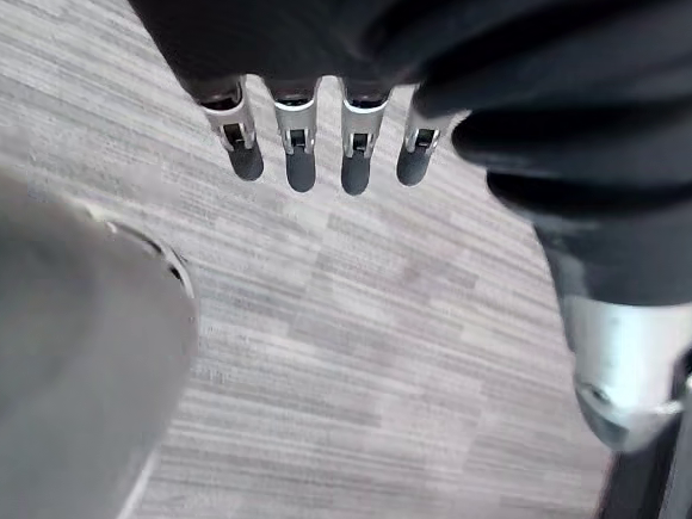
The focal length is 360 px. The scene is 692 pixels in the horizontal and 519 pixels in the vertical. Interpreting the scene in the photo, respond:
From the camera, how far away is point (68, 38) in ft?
1.63

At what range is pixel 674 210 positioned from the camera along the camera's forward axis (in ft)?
0.21

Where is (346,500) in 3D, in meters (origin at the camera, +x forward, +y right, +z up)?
(0.626, 0.001, -0.423)

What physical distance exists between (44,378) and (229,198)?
482 mm

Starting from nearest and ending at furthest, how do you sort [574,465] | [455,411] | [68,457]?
[68,457] → [455,411] → [574,465]

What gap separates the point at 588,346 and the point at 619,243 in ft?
0.17

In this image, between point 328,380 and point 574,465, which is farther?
point 574,465

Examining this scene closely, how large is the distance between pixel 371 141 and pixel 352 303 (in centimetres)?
50.7

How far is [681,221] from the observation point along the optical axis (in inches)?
2.68

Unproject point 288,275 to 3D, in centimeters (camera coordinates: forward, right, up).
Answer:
(59.7, -9.5, -2.6)

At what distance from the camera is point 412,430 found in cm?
67.6

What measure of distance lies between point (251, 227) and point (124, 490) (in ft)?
1.49

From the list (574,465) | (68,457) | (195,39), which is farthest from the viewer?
(574,465)

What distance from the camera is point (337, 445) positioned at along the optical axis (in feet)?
2.05

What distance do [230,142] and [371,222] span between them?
0.53m

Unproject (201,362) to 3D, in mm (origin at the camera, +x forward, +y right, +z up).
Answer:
(548, -221, -157)

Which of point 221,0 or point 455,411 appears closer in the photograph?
point 221,0

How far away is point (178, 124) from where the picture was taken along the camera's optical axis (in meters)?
0.54

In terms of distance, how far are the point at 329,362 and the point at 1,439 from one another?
1.786ft

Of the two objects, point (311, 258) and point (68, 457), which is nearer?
point (68, 457)

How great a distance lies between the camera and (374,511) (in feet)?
2.11

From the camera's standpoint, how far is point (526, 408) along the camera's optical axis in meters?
0.77

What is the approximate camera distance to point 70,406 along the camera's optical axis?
0.12 metres
